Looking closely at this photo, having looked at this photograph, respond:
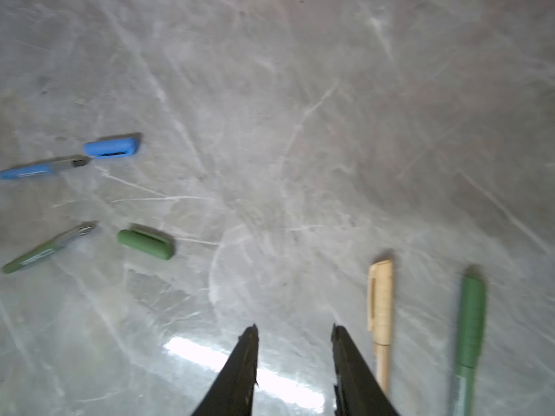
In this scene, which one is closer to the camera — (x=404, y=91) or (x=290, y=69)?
(x=404, y=91)

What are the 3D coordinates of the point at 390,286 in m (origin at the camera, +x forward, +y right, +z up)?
(0.174, 0.087, -0.056)

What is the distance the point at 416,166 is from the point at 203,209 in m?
0.19

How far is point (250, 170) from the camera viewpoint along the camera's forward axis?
0.725 ft

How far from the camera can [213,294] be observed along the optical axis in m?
0.22

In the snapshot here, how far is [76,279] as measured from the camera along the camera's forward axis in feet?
0.86

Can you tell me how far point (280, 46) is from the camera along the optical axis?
0.22m

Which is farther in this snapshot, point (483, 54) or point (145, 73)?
point (145, 73)

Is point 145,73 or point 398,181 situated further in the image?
point 145,73

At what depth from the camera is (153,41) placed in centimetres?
26.1

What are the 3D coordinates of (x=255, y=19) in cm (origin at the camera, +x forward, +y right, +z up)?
(23.3, -2.1, 17.5)

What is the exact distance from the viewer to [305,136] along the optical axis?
0.690 feet

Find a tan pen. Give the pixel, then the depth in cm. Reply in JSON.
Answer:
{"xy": [381, 313], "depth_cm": 17.4}

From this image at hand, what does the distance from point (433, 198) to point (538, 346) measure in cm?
11.9

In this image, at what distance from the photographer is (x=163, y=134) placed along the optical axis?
248mm

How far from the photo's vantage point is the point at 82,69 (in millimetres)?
282

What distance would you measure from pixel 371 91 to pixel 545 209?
0.15 m

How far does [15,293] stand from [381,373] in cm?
38.8
